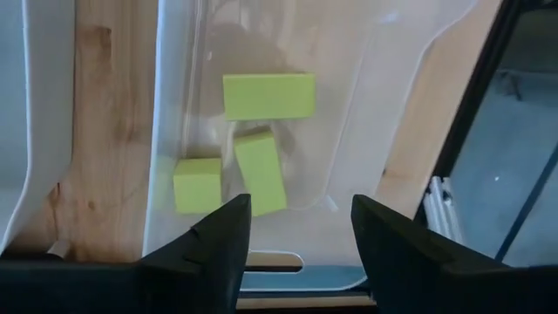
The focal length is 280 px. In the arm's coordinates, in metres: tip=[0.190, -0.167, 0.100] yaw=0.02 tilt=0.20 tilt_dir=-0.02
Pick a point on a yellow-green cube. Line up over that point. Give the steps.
Yellow-green cube: pixel (255, 146)
Where the gripper would land: (267, 139)
Gap right in the picture ~ -0.009 m
Gap up in the picture ~ -0.006 m
Picture right, in the arm's axes = (cos(yaw), sin(yaw)) = (cos(0.02), sin(0.02)) = (1.000, 0.020)
Picture up, in the arm's axes = (-sin(yaw), cos(yaw)) = (-0.020, 1.000)
Move = gap right * picture right + gap up * picture up = -0.009 * (1.000, 0.020) + (-0.006) * (-0.020, 1.000) = (-0.009, -0.006) m
Goal = tip + move = (0.190, -0.167) + (-0.009, -0.006) = (0.181, -0.173) m
Length of the move = sqrt((-0.009)**2 + (-0.006)**2) = 0.011 m
Lined up before the move (within 0.02 m)? 0.011 < 0.02, so yes
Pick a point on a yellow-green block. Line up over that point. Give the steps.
Yellow-green block: pixel (264, 96)
Where the gripper would land: (267, 139)
Gap right in the picture ~ -0.002 m
Gap up in the picture ~ 0.030 m
Picture right, in the arm's axes = (cos(yaw), sin(yaw)) = (cos(0.02), sin(0.02)) = (1.000, 0.020)
Picture up, in the arm's axes = (-sin(yaw), cos(yaw)) = (-0.020, 1.000)
Move = gap right * picture right + gap up * picture up = -0.002 * (1.000, 0.020) + 0.030 * (-0.020, 1.000) = (-0.003, 0.030) m
Goal = tip + move = (0.190, -0.167) + (-0.003, 0.030) = (0.187, -0.137) m
Length of the move = sqrt((-0.003)**2 + 0.030**2) = 0.030 m
Lined up before the move (within 0.02 m)? 0.030 >= 0.02, so no
